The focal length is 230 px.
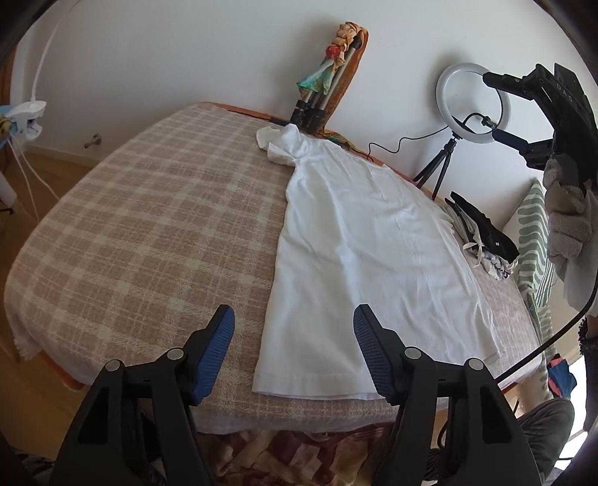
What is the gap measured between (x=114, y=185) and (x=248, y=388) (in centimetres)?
25.8

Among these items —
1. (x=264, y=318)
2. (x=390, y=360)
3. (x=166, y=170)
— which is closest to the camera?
(x=390, y=360)

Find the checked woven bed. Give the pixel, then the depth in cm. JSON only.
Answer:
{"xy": [149, 224], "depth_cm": 18.9}

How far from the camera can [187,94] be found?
512mm

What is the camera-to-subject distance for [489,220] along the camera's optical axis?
0.527 meters

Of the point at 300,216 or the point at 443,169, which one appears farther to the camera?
the point at 443,169

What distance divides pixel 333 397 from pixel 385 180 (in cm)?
49.3

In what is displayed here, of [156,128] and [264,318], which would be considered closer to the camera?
[264,318]

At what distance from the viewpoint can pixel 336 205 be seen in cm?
31.2

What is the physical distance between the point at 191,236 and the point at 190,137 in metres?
0.232

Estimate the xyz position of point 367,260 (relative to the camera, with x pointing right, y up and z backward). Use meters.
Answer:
(0.086, -0.015, -0.259)

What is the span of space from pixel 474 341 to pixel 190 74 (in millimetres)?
875

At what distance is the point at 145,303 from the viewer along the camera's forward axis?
0.142m

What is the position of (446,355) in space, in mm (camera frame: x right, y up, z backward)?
(178, -126, -204)

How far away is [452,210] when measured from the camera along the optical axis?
0.552m

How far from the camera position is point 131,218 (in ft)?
0.606

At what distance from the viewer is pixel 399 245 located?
0.316 meters

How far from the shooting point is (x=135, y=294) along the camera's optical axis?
0.468 feet
